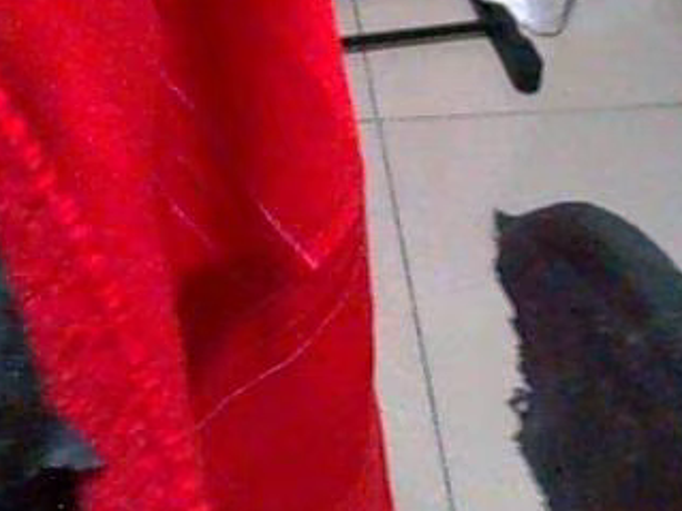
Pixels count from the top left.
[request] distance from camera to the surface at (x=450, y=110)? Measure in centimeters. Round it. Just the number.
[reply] 101
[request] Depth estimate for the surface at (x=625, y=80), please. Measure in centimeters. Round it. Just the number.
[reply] 104
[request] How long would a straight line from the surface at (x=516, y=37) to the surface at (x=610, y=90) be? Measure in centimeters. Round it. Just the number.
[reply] 13
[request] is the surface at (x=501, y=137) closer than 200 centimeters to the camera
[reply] Yes.
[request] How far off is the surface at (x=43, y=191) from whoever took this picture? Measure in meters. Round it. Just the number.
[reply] 0.06
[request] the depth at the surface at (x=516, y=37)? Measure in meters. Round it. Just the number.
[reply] 1.04
